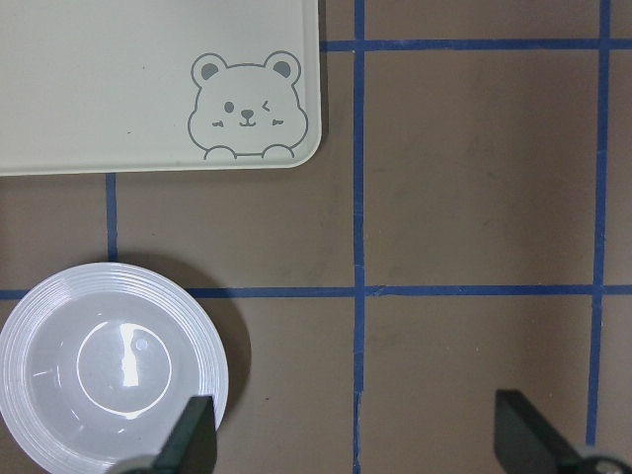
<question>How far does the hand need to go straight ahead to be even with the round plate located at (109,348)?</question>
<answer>28.8 centimeters</answer>
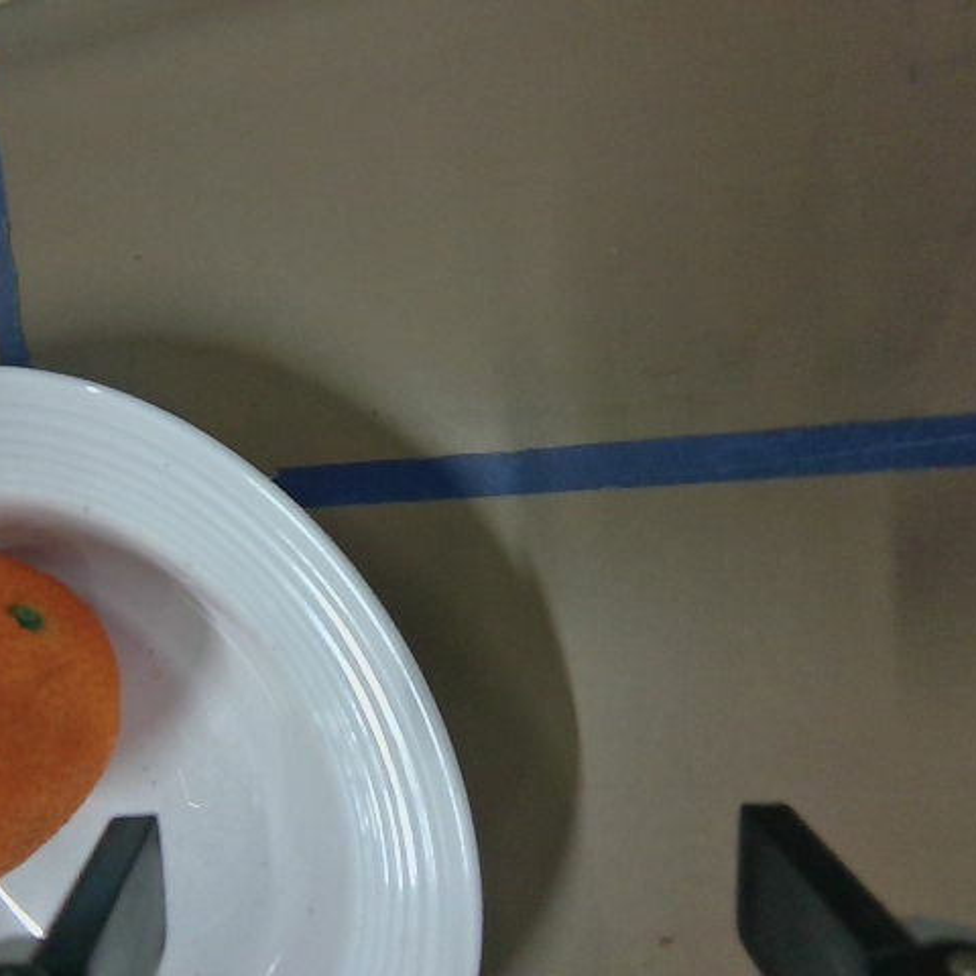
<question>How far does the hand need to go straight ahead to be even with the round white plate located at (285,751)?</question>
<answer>6.0 centimeters</answer>
